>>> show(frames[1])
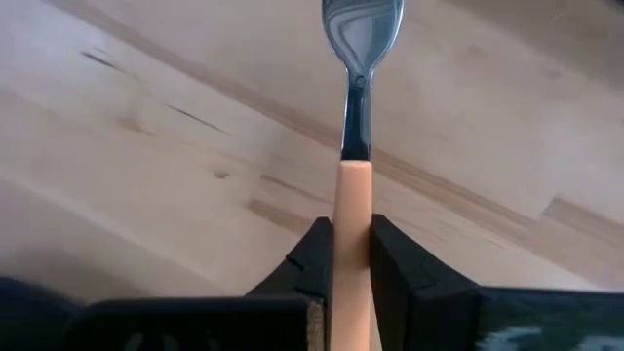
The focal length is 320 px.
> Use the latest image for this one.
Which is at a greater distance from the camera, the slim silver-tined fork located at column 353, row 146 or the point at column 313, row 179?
the point at column 313, row 179
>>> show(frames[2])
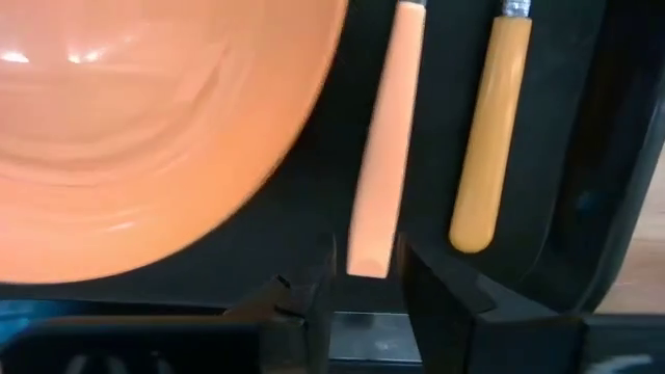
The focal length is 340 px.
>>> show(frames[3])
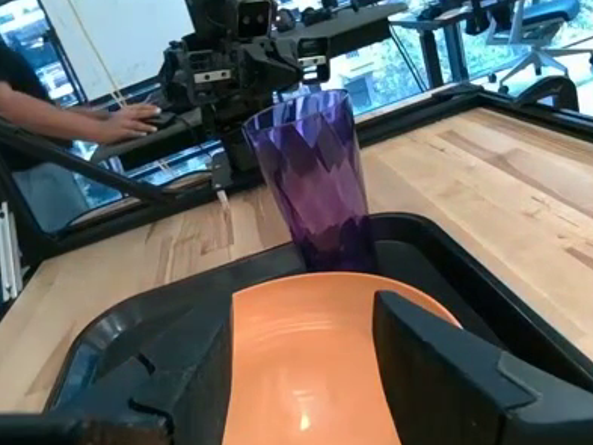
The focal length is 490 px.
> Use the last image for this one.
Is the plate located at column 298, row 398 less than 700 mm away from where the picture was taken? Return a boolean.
true
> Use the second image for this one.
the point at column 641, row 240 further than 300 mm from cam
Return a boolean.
false
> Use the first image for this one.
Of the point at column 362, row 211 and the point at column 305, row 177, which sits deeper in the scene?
the point at column 305, row 177
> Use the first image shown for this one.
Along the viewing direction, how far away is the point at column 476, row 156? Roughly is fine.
134 mm
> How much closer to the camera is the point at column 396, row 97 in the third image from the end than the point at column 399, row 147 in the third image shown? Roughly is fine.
596 mm
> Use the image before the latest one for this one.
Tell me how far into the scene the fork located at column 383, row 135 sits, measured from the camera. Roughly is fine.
126 mm
